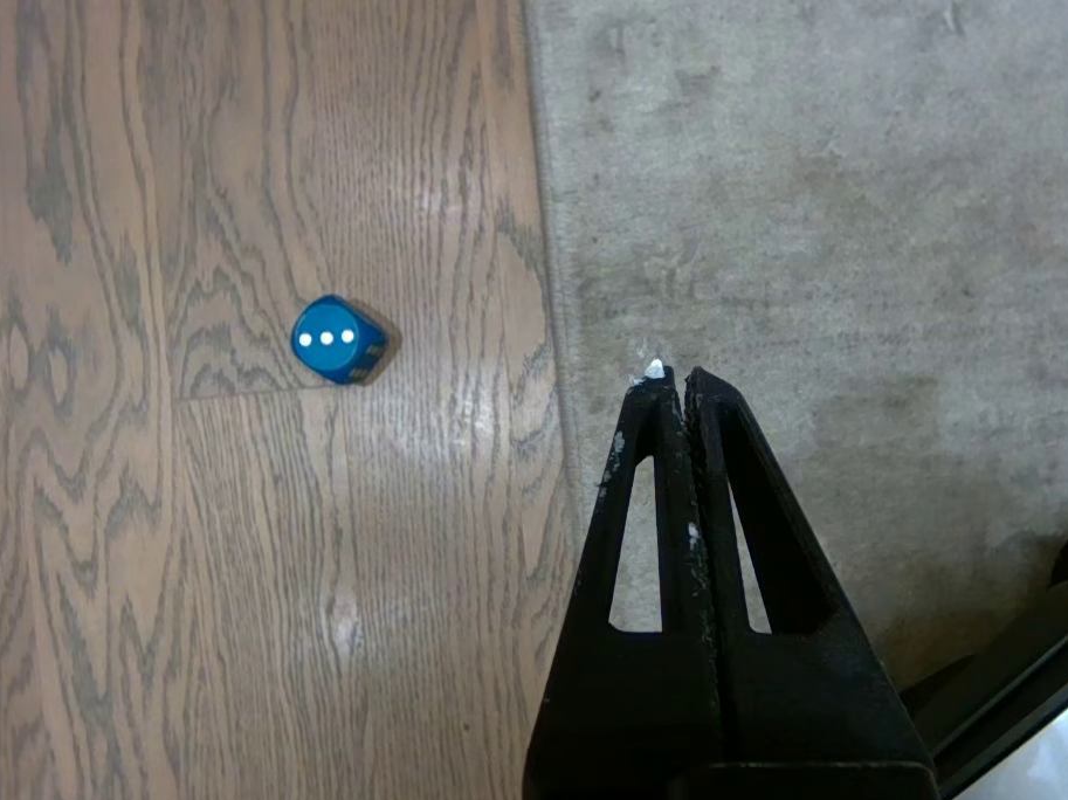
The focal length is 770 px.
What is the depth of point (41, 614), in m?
0.576
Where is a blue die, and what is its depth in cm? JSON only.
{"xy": [337, 337], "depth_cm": 51.6}
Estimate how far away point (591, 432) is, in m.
0.562
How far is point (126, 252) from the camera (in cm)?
57.1
